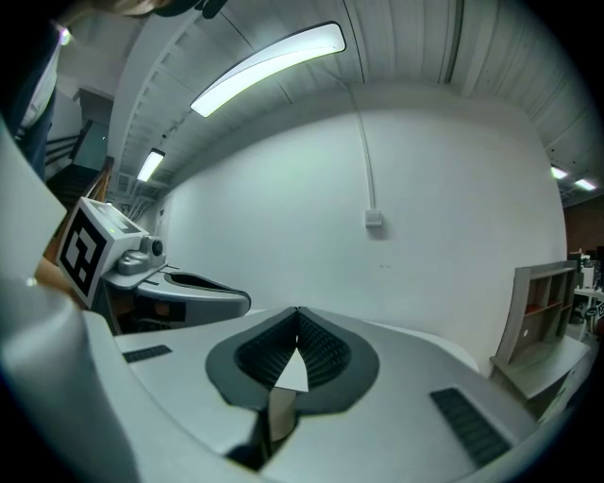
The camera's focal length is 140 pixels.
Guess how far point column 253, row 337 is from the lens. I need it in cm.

Close to 6 centimeters.

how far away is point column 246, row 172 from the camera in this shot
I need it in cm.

It's 122 centimeters away.

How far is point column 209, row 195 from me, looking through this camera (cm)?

That's 145 centimeters.

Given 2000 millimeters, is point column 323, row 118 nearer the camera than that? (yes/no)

Yes

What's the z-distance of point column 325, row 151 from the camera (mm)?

Roughly 913 millimeters.

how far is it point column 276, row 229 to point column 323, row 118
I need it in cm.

Approximately 98 centimeters.

